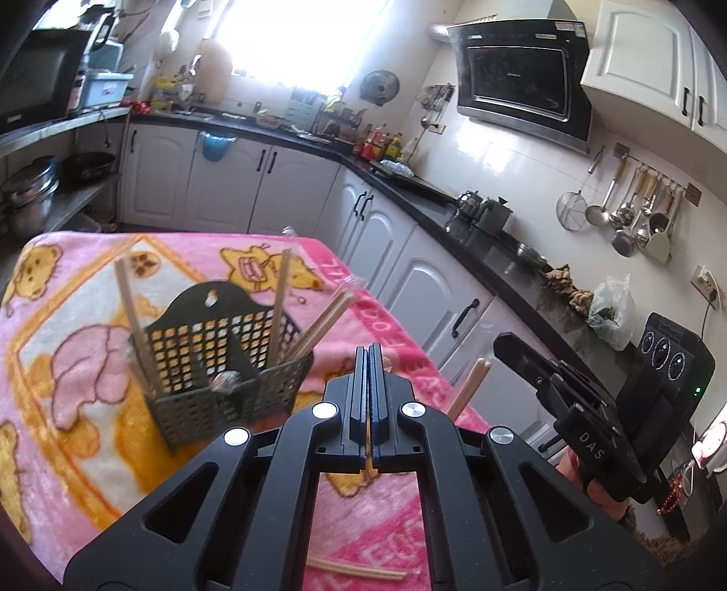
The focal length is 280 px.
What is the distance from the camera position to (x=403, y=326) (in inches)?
35.95

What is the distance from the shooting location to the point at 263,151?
1.27 m

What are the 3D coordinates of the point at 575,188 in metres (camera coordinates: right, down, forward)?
(0.880, -0.421, 0.859)

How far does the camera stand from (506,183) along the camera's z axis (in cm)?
118.0

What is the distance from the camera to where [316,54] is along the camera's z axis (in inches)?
58.01

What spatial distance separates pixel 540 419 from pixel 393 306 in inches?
24.40

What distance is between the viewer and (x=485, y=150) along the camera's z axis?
1.29 meters

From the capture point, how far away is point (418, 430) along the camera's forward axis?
0.07 meters

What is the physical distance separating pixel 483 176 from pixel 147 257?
147.6 cm

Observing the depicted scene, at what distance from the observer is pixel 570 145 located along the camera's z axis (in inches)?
31.71

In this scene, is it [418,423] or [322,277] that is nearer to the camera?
[418,423]

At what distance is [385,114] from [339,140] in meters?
0.54

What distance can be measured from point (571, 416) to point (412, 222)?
87.3cm

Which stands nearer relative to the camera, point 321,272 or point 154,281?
point 154,281

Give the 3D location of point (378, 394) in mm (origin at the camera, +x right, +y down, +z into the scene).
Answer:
(5, 35, 88)

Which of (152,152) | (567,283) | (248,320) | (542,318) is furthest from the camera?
(152,152)

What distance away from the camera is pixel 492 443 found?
0.06 metres
